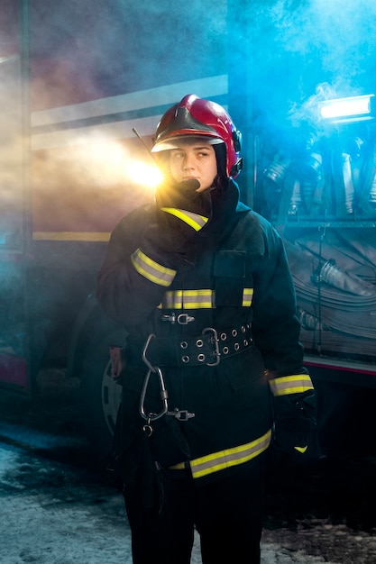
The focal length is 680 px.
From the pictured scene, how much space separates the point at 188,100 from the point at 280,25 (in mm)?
1437

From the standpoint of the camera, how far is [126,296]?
76.2 inches

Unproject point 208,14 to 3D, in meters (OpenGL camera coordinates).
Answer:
(0.10, 1.35, -3.43)

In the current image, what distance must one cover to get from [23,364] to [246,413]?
9.59 feet

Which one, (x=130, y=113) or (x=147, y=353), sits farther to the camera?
(x=130, y=113)

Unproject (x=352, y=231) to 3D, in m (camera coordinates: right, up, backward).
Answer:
(0.92, 0.28, -3.81)

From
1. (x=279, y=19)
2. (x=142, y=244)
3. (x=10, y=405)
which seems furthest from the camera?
(x=10, y=405)

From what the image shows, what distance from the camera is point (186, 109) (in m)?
2.13

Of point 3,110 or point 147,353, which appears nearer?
point 147,353

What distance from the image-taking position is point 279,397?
2.08 meters

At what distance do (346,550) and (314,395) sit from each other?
49.7 inches

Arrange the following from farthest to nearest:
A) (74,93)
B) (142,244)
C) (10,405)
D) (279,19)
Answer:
(10,405) > (74,93) > (279,19) > (142,244)

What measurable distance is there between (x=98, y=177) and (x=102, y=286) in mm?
2139

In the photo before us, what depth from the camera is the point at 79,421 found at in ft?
16.6

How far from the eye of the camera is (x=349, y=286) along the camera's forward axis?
3703 mm

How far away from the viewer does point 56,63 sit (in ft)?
13.9

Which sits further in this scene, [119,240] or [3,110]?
[3,110]

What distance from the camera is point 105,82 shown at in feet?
13.1

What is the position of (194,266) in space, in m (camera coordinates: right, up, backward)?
(0.02, 0.05, -1.97)

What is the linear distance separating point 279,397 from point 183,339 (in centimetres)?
36

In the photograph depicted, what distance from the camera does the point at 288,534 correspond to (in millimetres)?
3164

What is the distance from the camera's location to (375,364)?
3328mm

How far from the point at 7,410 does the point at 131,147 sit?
8.50 feet
